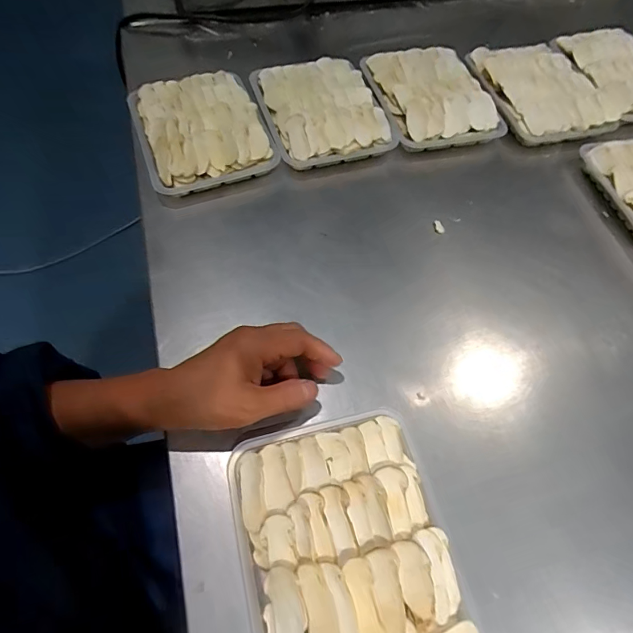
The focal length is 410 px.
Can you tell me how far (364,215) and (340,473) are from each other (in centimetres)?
26.3

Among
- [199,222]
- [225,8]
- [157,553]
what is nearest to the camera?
[157,553]

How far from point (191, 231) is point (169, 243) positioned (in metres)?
0.03

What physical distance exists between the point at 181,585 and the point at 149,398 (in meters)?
0.20

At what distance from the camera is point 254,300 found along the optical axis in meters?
0.38

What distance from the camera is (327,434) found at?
30.0 cm

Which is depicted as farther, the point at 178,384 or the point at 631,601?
the point at 631,601

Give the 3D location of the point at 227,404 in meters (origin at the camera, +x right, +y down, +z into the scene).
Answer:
(-0.061, 0.060, 0.280)

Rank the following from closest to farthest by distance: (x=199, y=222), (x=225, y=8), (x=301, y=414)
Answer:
(x=301, y=414) → (x=199, y=222) → (x=225, y=8)

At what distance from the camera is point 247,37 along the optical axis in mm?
606

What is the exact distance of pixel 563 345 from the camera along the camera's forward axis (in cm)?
46.7

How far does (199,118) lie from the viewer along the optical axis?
43.5 cm

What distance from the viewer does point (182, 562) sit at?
15.00 inches

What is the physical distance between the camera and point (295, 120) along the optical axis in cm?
45.7

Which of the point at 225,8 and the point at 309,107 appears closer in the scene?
the point at 309,107

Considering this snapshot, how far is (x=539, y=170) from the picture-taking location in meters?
0.49

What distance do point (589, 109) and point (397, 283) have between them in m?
0.34

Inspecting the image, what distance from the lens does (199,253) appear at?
40.3cm

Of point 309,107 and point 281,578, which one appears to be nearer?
point 281,578

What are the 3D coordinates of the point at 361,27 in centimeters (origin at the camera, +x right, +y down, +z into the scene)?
(6.7, -43.5, 62.0)

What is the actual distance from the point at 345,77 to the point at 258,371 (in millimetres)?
404

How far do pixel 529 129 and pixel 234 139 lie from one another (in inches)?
13.80

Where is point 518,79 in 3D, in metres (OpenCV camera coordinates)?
(0.257, -0.301, 0.524)
